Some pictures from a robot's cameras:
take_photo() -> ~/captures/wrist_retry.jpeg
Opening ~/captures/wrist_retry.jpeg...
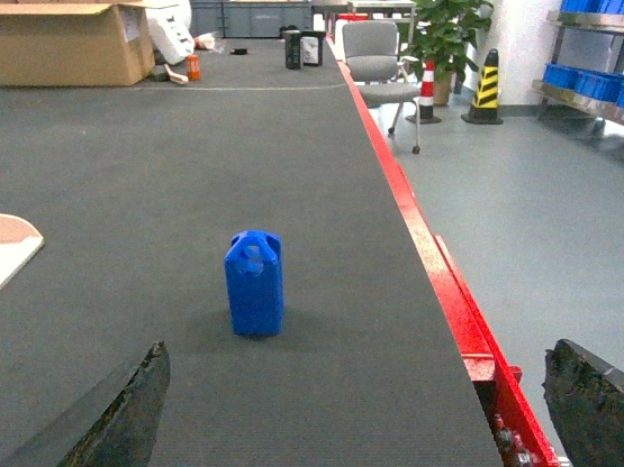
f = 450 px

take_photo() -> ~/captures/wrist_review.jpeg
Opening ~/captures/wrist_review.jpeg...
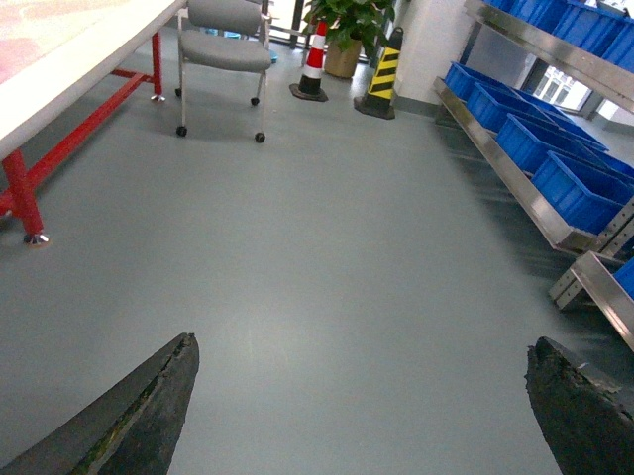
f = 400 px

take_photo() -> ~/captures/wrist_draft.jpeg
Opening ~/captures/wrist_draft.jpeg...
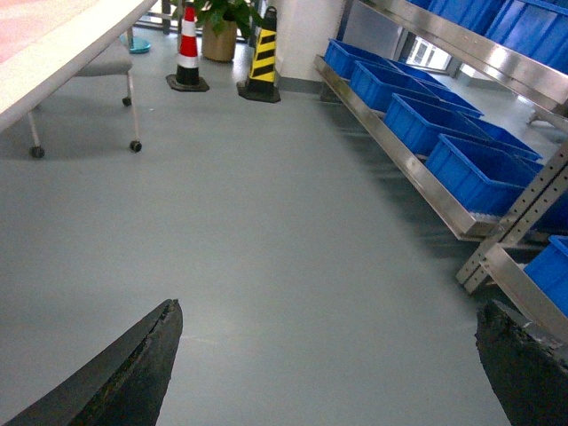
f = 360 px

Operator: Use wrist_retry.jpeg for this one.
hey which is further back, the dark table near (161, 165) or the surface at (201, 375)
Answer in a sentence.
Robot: The dark table near (161, 165) is more distant.
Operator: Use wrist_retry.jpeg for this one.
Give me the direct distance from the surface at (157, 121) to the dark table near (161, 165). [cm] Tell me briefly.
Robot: Just about 32.3 cm.
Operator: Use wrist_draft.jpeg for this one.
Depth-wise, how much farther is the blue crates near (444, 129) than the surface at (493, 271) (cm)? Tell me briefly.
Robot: Roughly 40.0 cm.
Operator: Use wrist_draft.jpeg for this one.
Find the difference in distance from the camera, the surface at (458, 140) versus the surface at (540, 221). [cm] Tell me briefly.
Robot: Close to 34.8 cm.
